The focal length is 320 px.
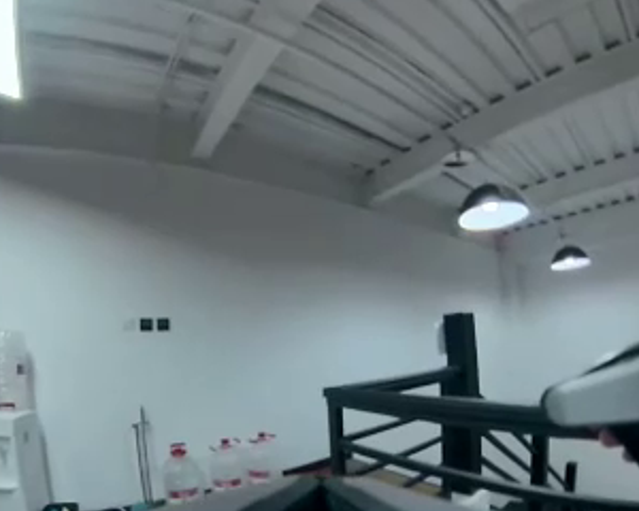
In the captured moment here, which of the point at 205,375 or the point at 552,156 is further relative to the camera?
the point at 552,156

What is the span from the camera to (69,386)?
1.547 metres

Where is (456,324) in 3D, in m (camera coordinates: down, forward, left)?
(0.401, 1.857, -0.848)

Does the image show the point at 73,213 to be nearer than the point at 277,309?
Yes

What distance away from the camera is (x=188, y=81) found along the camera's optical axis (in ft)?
6.692

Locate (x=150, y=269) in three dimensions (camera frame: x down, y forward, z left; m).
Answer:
(0.061, 2.071, 1.162)

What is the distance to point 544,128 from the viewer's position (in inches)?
104.79

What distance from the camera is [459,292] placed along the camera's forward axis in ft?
14.393

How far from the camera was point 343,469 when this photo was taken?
109.3 cm

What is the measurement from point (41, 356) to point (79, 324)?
31.1cm

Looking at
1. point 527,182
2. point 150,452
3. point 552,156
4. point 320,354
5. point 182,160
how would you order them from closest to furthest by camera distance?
point 150,452
point 182,160
point 320,354
point 552,156
point 527,182

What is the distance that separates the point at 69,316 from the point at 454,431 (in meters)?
2.461

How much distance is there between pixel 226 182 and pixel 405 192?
7.669 ft

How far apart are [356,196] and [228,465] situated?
276.6 centimetres

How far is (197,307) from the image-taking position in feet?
7.199

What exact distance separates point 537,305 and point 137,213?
593.2cm

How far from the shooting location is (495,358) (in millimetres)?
4734

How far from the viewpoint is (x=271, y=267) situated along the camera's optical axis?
2.651 metres

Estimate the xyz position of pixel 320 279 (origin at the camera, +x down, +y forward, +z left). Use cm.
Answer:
(21.9, 292.0, -1.0)

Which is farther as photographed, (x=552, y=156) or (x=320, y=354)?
(x=552, y=156)

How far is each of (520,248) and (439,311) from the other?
271.8 centimetres

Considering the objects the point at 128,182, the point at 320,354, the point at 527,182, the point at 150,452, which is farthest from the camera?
the point at 527,182

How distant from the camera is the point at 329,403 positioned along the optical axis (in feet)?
3.904
